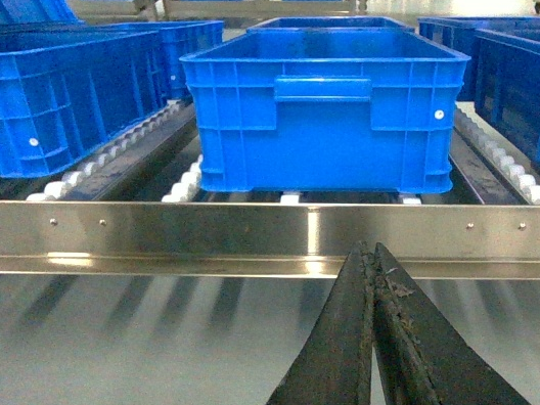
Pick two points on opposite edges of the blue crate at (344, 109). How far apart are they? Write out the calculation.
True span: about 29.4 cm
Endpoints: (196, 109), (453, 110)
Span in pixels = sqrt((453 - 196)^2 + (110 - 109)^2) = 257 px
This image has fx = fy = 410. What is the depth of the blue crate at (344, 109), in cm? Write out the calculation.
Distance = focal length * true span / span in pixels = 410 * 29.4 / 257 = 46.9 cm
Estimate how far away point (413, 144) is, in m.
0.483
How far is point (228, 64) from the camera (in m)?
0.444
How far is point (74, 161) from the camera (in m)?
0.596
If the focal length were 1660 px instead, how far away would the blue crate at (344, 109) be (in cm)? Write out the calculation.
Distance = focal length * true span / span in pixels = 1660 * 29.4 / 257 = 189.9 cm
